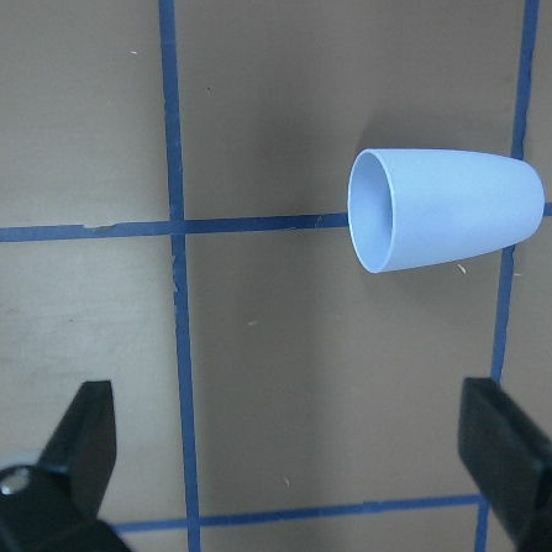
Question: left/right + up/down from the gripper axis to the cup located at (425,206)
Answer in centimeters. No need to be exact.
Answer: It's 9 centimeters to the right and 3 centimeters up in the gripper's frame.

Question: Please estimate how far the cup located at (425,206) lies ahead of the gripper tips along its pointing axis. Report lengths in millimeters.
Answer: Approximately 185 millimeters.

